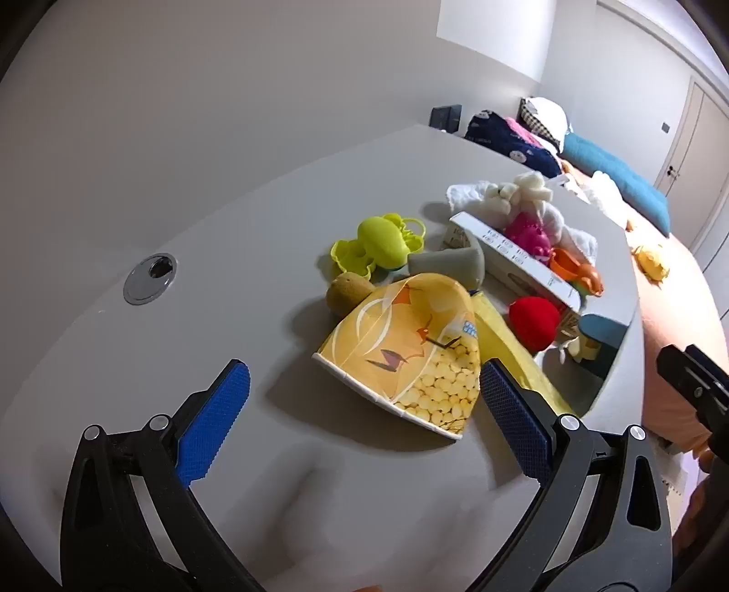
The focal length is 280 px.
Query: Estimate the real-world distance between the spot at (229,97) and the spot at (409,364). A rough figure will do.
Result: Between the spot at (229,97) and the spot at (409,364), the distance is 29 centimeters.
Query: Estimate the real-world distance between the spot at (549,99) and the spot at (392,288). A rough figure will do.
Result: Between the spot at (549,99) and the spot at (392,288), the distance is 306 centimeters.
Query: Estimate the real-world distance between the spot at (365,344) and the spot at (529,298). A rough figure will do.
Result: Between the spot at (365,344) and the spot at (529,298), the distance is 14 centimeters.
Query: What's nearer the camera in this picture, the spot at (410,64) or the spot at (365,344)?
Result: Between the spot at (410,64) and the spot at (365,344), the one more in the foreground is the spot at (365,344).
